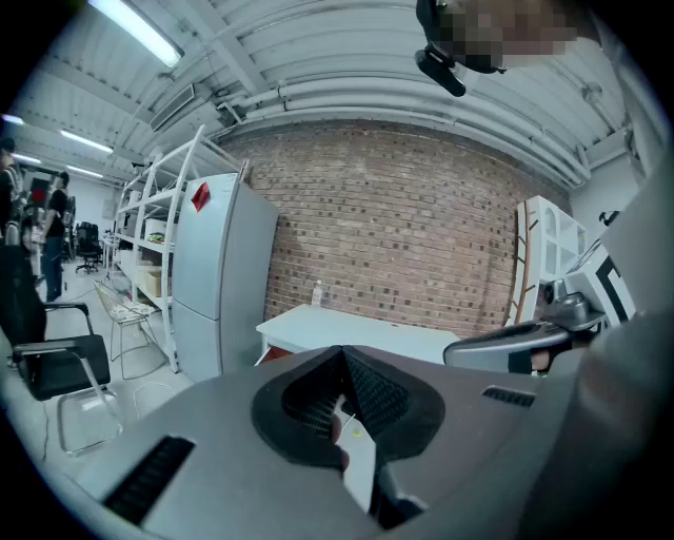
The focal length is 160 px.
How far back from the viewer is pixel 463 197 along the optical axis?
104.9 cm

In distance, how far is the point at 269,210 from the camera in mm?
1106

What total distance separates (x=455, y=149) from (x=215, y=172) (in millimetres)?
2307

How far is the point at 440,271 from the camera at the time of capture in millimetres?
1090

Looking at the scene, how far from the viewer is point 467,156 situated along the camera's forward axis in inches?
40.54

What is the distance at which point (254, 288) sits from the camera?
3.613 feet

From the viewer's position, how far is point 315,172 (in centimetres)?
126.4

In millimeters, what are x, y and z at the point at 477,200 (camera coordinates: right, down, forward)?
(1174, -564, 1026)

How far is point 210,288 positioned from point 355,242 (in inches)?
39.88

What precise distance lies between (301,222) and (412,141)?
1222mm

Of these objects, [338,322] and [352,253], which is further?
[352,253]

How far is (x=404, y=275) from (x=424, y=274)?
0.512 feet

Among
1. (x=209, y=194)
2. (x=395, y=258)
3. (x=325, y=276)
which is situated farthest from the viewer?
(x=325, y=276)

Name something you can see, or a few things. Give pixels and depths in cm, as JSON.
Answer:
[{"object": "grey fridge", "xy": [216, 275], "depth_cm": 73.8}, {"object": "desk", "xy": [348, 328], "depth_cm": 92.8}]

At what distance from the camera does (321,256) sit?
1250 millimetres

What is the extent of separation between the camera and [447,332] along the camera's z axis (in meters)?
1.03

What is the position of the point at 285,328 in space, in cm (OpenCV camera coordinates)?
(-27.1, 31.6, 77.5)

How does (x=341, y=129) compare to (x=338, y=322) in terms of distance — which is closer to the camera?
(x=338, y=322)
